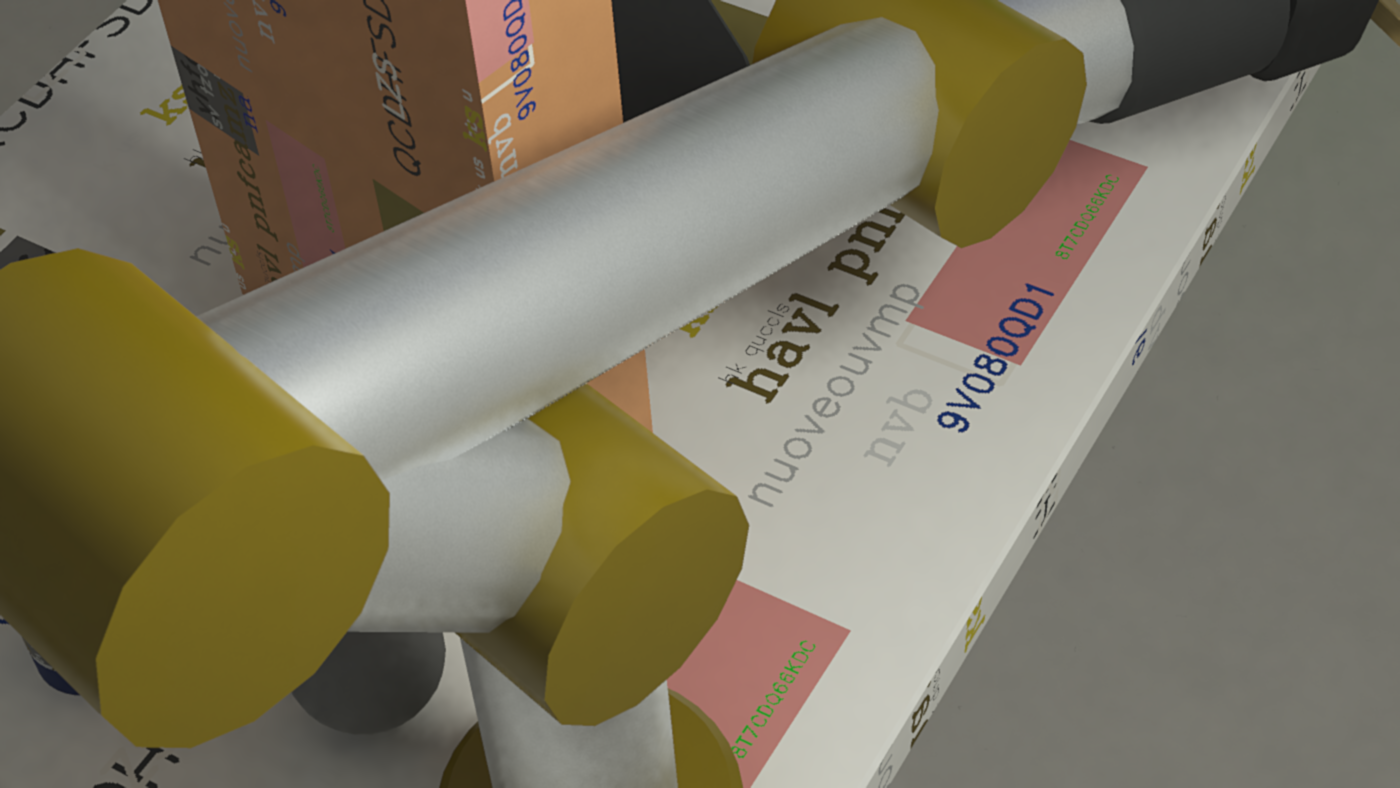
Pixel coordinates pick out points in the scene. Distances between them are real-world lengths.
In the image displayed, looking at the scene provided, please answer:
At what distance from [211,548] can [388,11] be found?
0.267 m

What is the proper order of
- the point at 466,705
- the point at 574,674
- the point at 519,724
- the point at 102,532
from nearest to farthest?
the point at 102,532 → the point at 574,674 → the point at 519,724 → the point at 466,705

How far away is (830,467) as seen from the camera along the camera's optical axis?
894 millimetres

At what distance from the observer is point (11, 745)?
0.829 metres

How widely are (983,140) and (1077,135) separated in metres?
0.263

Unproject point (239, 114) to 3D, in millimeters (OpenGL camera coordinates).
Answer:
(-163, 99, -821)

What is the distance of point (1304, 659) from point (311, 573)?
1.349 meters

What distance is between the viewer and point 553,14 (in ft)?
2.291

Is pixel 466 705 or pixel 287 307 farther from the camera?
pixel 466 705

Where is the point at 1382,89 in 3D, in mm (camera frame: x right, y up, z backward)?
(625, 279, -2129)

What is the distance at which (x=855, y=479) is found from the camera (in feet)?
2.919

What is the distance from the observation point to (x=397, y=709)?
797 mm

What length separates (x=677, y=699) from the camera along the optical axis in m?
0.788

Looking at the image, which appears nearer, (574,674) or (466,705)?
(574,674)

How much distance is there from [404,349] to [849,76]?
224mm

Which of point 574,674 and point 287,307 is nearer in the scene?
point 287,307

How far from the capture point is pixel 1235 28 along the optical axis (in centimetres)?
81.4

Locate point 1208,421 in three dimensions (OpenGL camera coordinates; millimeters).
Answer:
(413, -22, -1886)

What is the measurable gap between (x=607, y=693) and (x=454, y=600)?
75mm

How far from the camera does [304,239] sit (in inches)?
33.42

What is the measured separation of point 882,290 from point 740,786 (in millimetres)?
260

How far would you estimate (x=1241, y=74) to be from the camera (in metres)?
0.839

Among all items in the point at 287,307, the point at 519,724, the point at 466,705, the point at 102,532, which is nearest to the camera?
the point at 102,532
